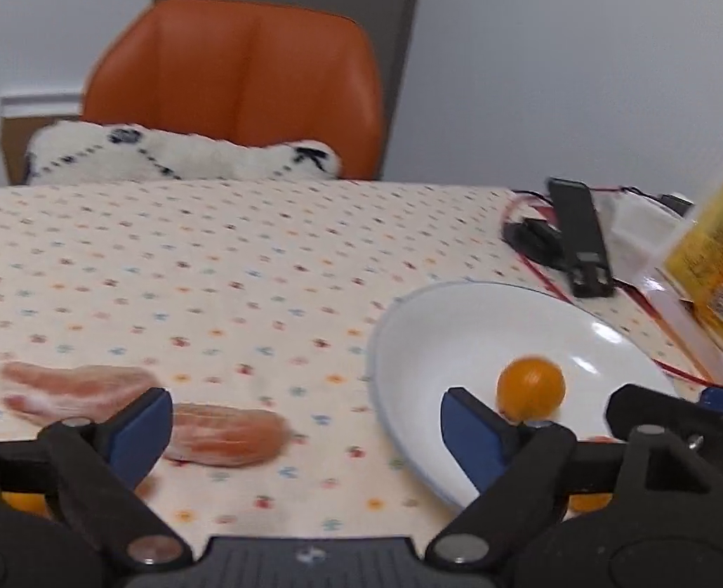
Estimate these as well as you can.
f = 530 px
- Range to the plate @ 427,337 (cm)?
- 31.1 centimetres
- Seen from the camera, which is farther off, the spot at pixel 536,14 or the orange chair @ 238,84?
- the spot at pixel 536,14
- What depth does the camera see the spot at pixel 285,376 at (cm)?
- 29.2 centimetres
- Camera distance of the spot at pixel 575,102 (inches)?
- 42.5 inches
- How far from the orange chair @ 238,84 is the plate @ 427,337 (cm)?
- 62.6 centimetres
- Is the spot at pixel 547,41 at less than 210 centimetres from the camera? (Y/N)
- Y
